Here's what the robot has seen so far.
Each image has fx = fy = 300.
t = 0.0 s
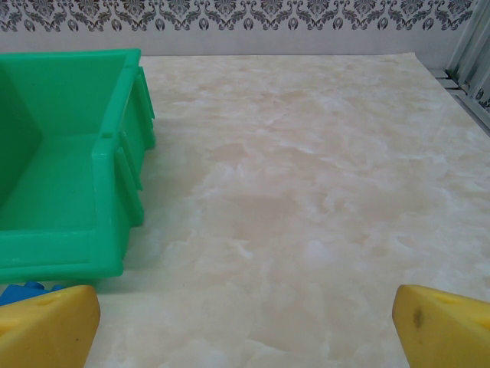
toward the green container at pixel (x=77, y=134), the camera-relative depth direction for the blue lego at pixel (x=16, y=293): farther
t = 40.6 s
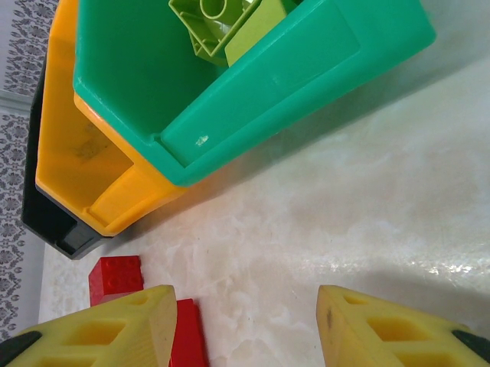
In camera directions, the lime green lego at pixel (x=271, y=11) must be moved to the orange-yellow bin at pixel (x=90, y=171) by 0.13 meters left, 0.05 meters down and 0.13 meters forward.
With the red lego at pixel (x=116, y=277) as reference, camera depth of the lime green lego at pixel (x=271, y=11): closer.
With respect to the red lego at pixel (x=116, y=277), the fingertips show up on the right side of the frame.
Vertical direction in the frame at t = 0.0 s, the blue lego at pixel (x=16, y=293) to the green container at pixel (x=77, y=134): up.
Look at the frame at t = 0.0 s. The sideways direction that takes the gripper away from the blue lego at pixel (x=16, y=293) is right.
